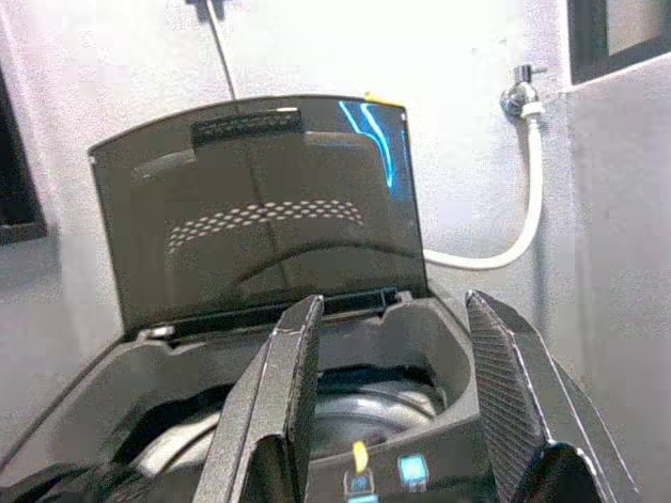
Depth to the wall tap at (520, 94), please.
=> 0.707 meters
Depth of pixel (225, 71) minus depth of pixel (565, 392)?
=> 0.620 meters
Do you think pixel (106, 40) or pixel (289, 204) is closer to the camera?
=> Pixel (289, 204)
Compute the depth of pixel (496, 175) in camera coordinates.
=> 0.754 meters
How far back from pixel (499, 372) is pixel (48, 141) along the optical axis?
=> 0.626 meters
